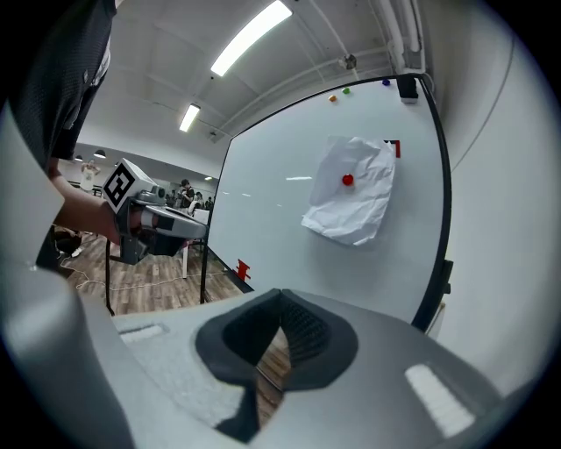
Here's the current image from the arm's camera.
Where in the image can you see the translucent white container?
I can't answer that: there isn't a translucent white container in the photo.
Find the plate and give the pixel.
I can't answer that: there isn't a plate in the photo.
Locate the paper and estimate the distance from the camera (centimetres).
(352,201), 31.4 centimeters
